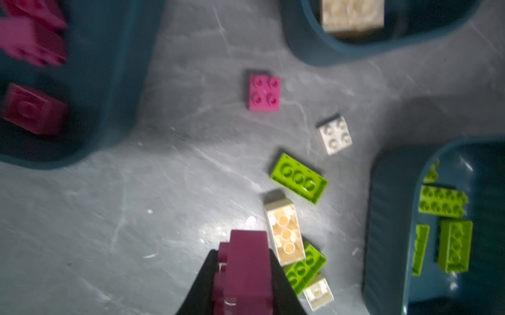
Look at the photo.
Do you know how wide the loose magenta square is?
[A] 3cm [B] 5cm
-> A
Quick one: depth of the loose magenta square?
[A] 18cm [B] 27cm
-> A
